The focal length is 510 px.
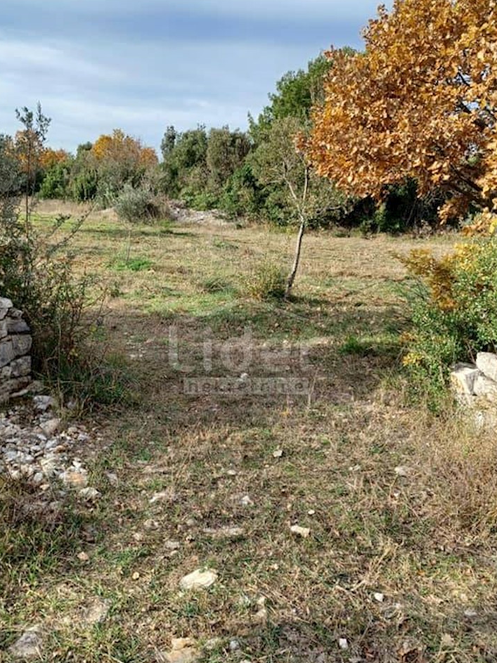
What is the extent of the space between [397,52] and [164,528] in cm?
462

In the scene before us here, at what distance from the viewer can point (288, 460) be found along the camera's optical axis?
3597 millimetres

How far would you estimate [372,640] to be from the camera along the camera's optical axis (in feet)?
6.88

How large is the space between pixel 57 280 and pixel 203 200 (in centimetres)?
1838

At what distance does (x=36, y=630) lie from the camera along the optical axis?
81.1 inches

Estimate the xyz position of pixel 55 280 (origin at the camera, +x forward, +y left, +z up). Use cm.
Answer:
(458, 172, 45)

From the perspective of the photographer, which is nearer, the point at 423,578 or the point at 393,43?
the point at 423,578

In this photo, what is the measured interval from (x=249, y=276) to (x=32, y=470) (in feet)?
19.4

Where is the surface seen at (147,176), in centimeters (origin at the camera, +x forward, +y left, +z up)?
(1905, 371, 571)

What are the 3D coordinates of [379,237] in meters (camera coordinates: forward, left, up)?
(17.80, -4.54, 3.25)

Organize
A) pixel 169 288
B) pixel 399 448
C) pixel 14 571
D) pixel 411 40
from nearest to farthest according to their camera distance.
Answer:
1. pixel 14 571
2. pixel 399 448
3. pixel 411 40
4. pixel 169 288

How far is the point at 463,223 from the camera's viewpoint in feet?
19.7

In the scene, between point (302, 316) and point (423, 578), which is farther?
point (302, 316)

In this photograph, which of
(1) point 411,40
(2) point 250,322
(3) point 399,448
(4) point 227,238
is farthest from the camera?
(4) point 227,238

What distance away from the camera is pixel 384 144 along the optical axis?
16.0 ft

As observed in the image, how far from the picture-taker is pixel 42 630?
6.76 ft

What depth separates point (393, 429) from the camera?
13.4 ft

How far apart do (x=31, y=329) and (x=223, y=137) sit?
20.8m

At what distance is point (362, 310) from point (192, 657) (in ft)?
20.4

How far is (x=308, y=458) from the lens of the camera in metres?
3.64

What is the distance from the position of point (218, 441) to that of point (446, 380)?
2050mm

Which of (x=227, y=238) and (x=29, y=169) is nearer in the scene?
(x=29, y=169)

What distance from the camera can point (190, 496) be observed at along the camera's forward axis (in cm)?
310
